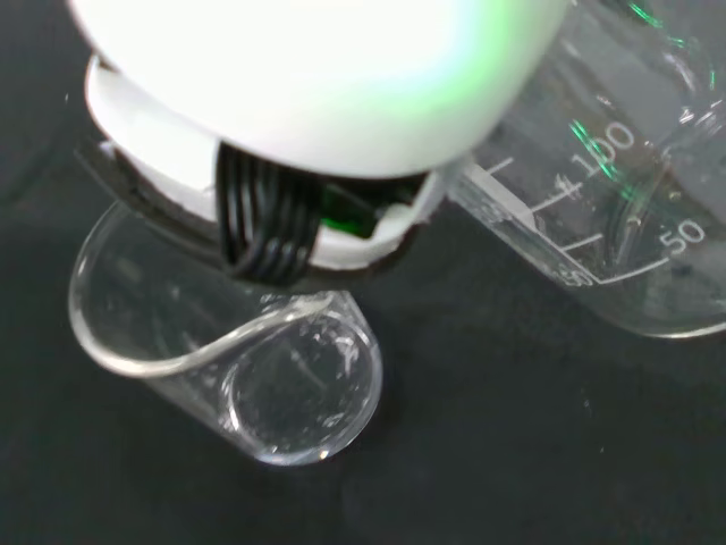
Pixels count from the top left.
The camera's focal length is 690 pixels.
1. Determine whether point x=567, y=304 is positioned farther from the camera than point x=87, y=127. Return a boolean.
False
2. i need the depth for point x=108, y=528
I'd estimate 25.8 cm.
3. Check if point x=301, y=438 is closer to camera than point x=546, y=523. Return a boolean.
False
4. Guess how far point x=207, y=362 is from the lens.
Depth: 28.2 cm.
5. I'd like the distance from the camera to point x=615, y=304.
The camera is 25.3 cm from point x=615, y=304.
